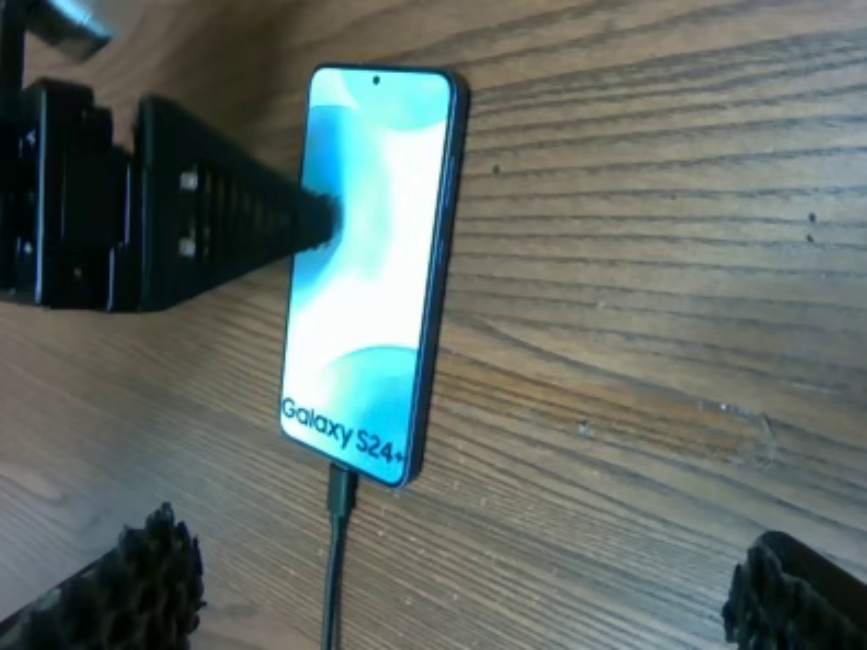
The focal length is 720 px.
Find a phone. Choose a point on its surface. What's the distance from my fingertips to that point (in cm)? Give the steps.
Where the fingertips would meet: at (484, 565), depth ≈ 9.5 cm
Phone: at (372, 275), depth ≈ 27.6 cm
Forward = object depth - fingertip depth = 27.6 - 9.5 = 18.1 cm
Right of the fingertips ≈ -4.4 cm
Down from the fingertips ≈ -4.6 cm
Distance = √(forward² + right² + down²) = √(18.1² + (-4.4)² + (-4.6)²) = 19.2 cm
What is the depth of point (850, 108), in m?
0.189
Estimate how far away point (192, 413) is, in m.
0.360
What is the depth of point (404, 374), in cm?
26.9
